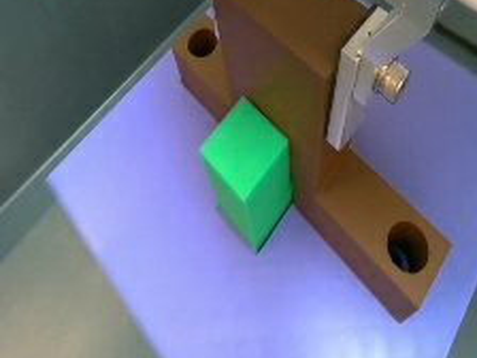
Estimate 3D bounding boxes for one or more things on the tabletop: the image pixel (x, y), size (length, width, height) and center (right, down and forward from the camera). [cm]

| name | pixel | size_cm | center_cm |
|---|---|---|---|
| green block | [245, 158] | [3.4, 3.3, 10.6] | [1.0, 0.8, 20.1] |

